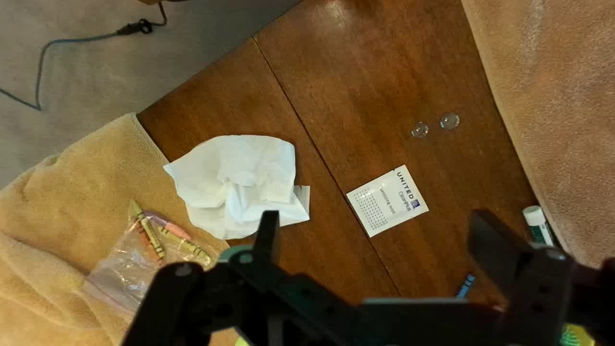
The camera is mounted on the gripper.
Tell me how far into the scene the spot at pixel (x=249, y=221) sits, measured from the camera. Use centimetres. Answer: 42.8 centimetres
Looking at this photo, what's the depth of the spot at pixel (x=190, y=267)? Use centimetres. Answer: 10.9 centimetres
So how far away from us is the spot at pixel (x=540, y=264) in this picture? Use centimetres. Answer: 10.9 centimetres
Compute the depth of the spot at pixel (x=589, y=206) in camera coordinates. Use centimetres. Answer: 38.7 centimetres
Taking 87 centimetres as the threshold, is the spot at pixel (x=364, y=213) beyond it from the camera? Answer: no
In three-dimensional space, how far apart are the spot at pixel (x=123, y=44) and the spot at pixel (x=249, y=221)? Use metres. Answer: 1.135 metres
